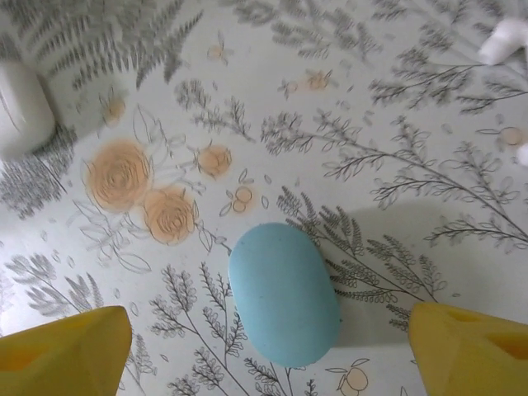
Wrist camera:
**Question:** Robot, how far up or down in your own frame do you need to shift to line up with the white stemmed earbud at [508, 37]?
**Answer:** Up: 76mm

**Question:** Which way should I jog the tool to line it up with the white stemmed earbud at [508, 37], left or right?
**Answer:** Right

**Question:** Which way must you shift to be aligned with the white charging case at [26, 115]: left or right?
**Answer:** Left

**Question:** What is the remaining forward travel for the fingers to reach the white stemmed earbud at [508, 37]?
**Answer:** Roughly 94mm

